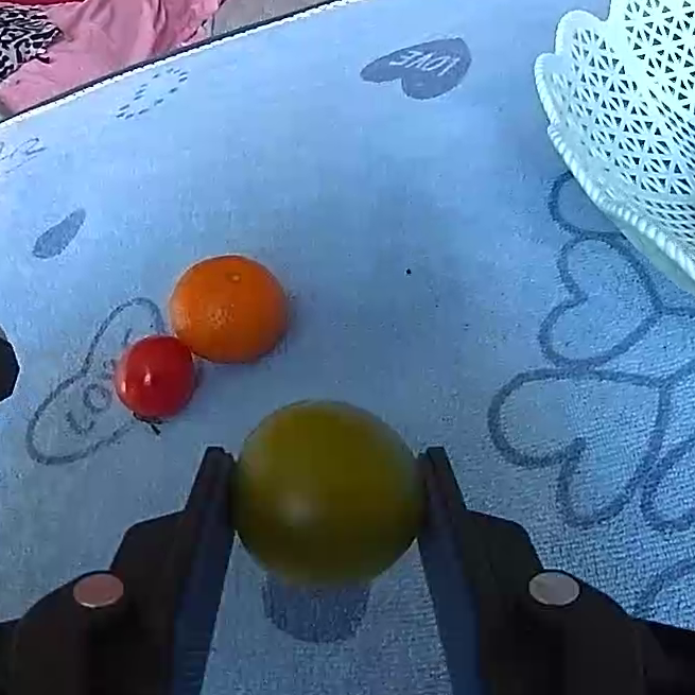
Prompt: If you reflected this image in a mirror held along its bottom edge, would the reflection show the red tomato located at <153, 372> to the left or right of the yellow-green tomato located at <324, 488>? Answer in JSON.
Response: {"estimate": "left"}

Prompt: Which way should the wrist camera pan, right or left, to push the pale blue lattice basket located at <636, 86> out of the image soonest? Answer in JSON.
Response: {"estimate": "left"}

Prompt: If a ripple spread out evenly in all directions from the camera, which object would it pass second, the red tomato located at <153, 372> or the yellow-green tomato located at <324, 488>? Answer in JSON.
Response: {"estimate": "the red tomato"}

Prompt: After turning the printed photo 360 degrees, which side of the red tomato located at <153, 372> is the yellow-green tomato located at <324, 488> on, right or left? Answer in JSON.
Response: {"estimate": "right"}

Prompt: Would the red tomato located at <153, 372> need a longer hook than the yellow-green tomato located at <324, 488> to pull it in to the camera? Answer in JSON.
Response: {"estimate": "yes"}

Prompt: Should someone behind the camera, looking the same way, grab the pale blue lattice basket located at <636, 86> with their right or left hand to avoid reaching across their body? Answer in JSON.
Response: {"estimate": "right"}

